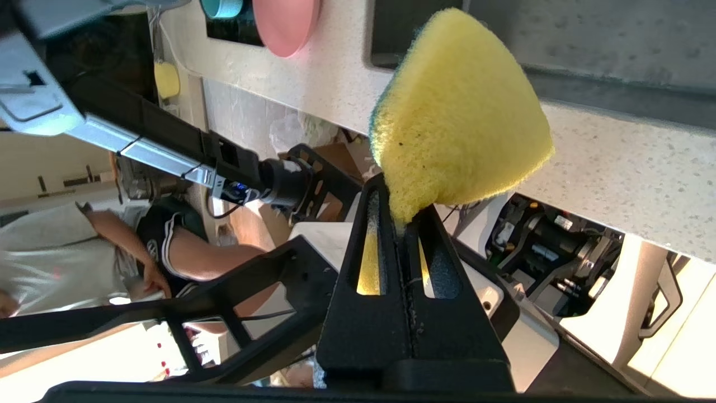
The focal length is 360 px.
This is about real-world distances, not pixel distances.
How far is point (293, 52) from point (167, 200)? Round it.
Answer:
105 cm.
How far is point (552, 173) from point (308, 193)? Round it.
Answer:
45 cm.
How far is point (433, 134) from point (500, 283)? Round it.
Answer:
44 cm.
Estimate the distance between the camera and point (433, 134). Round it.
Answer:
11 cm.
